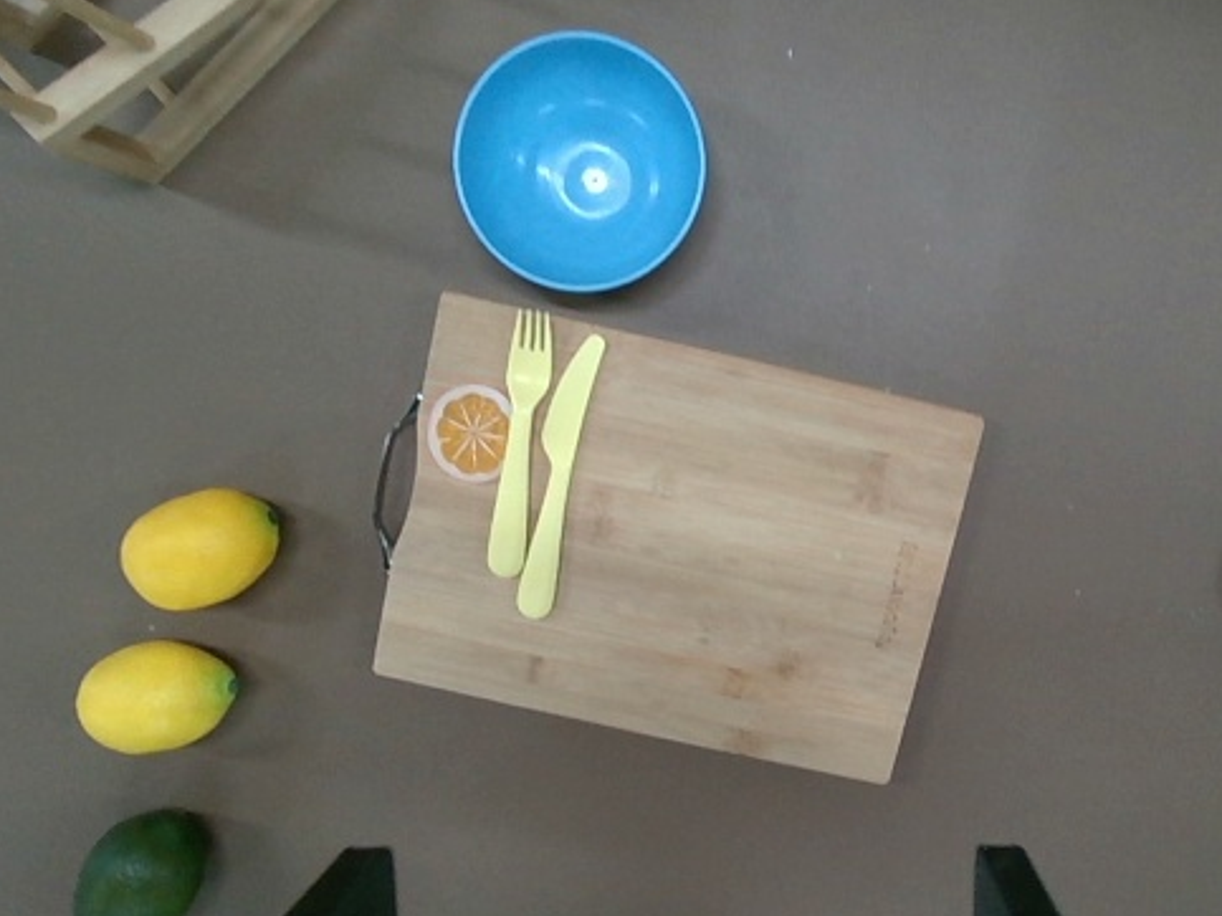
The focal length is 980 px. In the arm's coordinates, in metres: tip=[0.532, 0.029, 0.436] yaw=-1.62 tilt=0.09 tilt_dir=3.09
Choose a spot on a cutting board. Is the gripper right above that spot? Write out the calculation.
Cutting board: at (760, 512)
Going straight down, the gripper lands at: (732, 477)
Error right in the picture: about 0.016 m
Error up in the picture: about -0.021 m
Picture right, in the arm's axes = (cos(yaw), sin(yaw)) = (cos(-1.62), sin(-1.62)) = (-0.049, -0.999)
Picture up, in the arm's axes = (-sin(yaw), cos(yaw)) = (0.999, -0.049)
Move = error right * picture right + error up * picture up = 0.016 * (-0.049, -0.999) + (-0.021) * (0.999, -0.049) = (-0.022, -0.015) m
Goal = tip + move = (0.532, 0.029) + (-0.022, -0.015) = (0.510, 0.014) m
Distance to move = sqrt((-0.022)^2 + (-0.015)^2) = 0.027 m
Lined up (within 0.02 m)? 0.027 >= 0.02, so no
